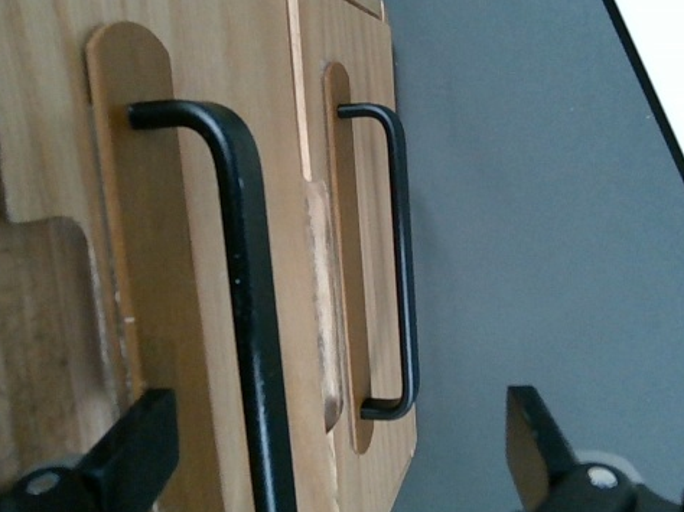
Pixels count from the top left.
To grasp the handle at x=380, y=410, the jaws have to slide right.
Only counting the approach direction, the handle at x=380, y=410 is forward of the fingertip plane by 14 centimeters.
